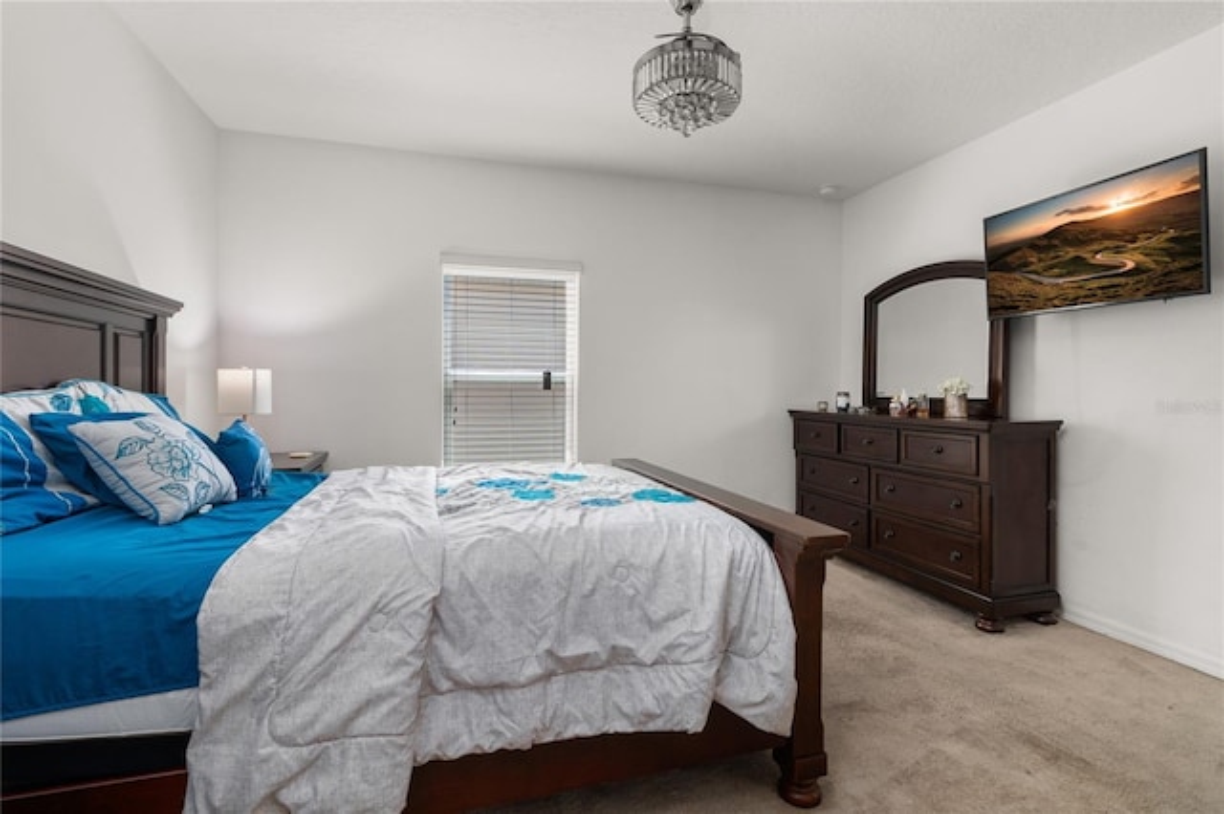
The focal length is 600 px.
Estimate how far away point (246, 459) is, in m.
2.15
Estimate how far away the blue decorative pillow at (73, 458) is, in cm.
169.6
